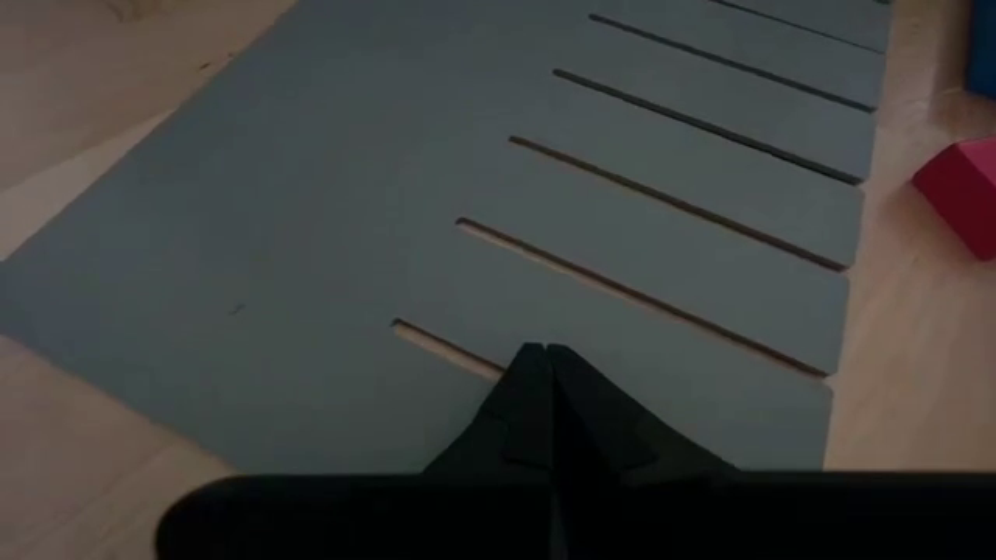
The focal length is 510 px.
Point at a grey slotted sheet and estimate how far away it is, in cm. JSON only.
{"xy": [212, 287], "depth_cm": 11.1}
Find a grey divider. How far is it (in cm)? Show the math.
Location: (769, 195)
Opposite edges: (560, 109), (858, 232)
Span in pixels = sqrt((858 - 560)^2 + (232 - 109)^2) = 322 px
Physical span ≈ 8.5 cm
Depth = focal length * physical span / span in pixels = 510 * 8.5 / 322 = 13.5 cm
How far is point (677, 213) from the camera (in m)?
0.13
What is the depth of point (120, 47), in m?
0.14
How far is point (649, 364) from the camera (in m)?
0.11
